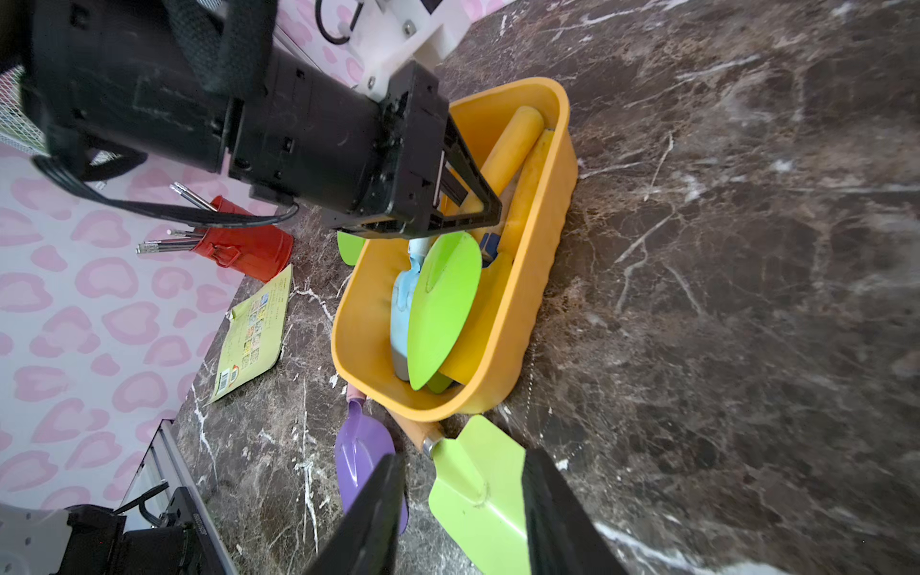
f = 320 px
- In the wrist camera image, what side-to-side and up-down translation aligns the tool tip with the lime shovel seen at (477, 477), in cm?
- Right 1.3 centimetres, down 11.0 centimetres.
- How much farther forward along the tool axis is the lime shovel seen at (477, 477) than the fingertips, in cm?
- 7.5 centimetres.
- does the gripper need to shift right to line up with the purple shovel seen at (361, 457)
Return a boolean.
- False
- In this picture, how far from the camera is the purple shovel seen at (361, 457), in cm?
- 26.2 centimetres.
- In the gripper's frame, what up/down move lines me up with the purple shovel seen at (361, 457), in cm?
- Down 14.4 centimetres.
